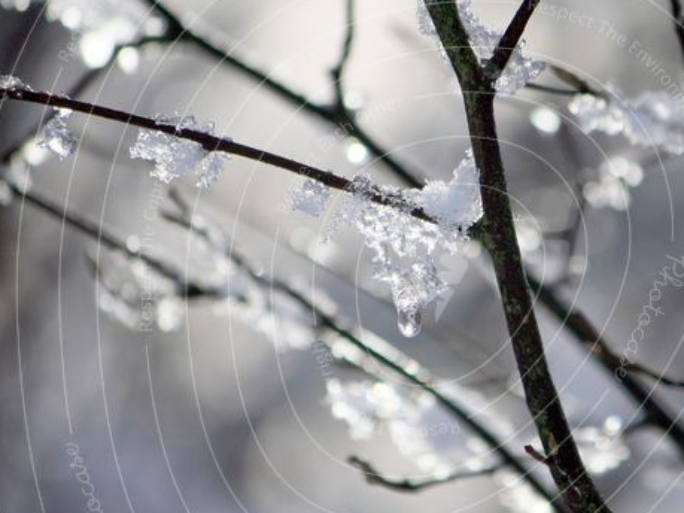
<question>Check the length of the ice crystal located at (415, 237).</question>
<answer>32 millimeters.</answer>
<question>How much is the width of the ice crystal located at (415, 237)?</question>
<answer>21 millimeters.</answer>
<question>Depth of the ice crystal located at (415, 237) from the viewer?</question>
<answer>167 millimeters.</answer>
